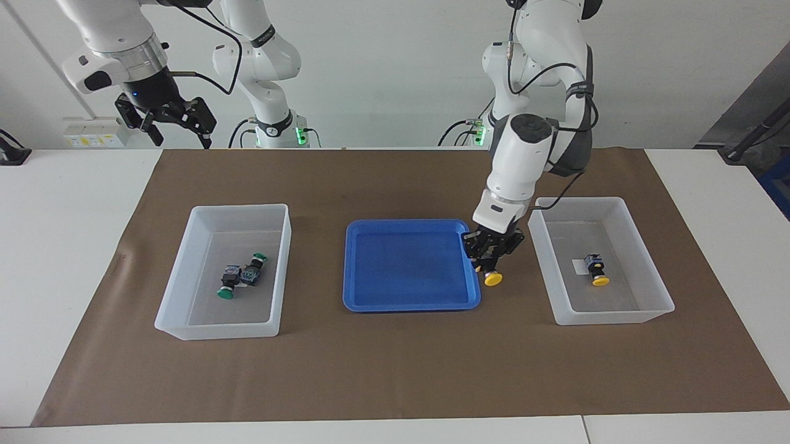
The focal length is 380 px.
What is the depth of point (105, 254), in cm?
99.0
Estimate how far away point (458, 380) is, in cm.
82.8
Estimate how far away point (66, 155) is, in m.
1.186
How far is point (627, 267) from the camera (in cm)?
99.7
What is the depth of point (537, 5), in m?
0.725
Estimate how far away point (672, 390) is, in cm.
82.9
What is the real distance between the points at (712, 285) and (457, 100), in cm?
127.1
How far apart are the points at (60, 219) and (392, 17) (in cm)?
131.8
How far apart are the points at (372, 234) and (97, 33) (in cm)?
69.9
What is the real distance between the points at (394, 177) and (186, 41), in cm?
111.9
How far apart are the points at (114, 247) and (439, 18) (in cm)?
138.8
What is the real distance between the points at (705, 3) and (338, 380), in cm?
197.8
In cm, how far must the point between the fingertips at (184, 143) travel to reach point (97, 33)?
24.1
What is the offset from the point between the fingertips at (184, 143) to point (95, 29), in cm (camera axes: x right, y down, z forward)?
1.2, -10.0, -22.5
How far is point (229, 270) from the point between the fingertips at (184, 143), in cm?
35.4
